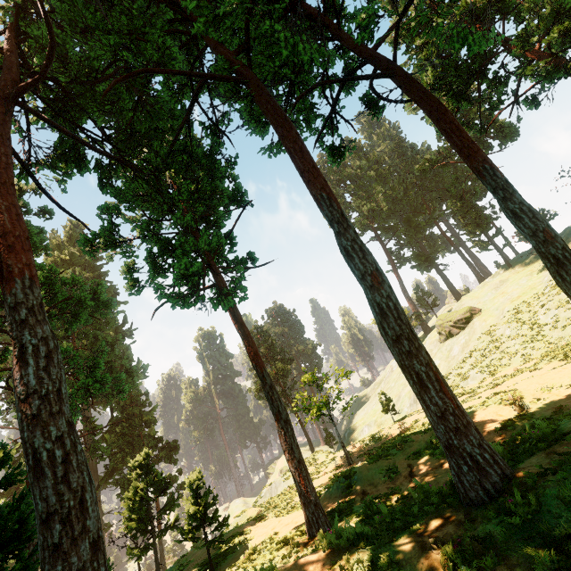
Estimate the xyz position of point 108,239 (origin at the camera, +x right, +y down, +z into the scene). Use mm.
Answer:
(-7449, -1933, 12008)

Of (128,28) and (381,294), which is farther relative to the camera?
(128,28)

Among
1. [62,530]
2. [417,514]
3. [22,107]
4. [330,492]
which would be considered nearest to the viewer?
[62,530]

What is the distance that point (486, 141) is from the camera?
44.3 m

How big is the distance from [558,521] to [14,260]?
34.5 feet

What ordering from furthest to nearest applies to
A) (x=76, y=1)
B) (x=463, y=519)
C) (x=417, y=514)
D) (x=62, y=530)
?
(x=76, y=1) → (x=417, y=514) → (x=463, y=519) → (x=62, y=530)

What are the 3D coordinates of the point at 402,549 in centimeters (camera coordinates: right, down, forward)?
(215, 483, 523)

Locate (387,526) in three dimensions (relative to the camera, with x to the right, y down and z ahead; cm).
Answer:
(235, 556, 658)

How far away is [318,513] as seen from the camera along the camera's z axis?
987cm

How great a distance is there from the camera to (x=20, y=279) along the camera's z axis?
18.4ft

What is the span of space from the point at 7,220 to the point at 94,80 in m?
7.45

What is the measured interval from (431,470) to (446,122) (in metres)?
11.5

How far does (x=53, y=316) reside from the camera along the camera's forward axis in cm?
2009

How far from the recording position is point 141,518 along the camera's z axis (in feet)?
70.0

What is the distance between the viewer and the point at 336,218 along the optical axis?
7.93 m

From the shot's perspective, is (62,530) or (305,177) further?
(305,177)

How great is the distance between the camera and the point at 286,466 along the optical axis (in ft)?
223

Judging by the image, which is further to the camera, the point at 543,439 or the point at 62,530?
the point at 543,439

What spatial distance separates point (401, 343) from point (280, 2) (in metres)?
11.2

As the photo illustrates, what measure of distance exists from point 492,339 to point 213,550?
3100 cm

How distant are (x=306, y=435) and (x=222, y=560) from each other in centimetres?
3401

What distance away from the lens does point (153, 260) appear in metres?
15.2

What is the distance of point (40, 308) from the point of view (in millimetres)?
5535
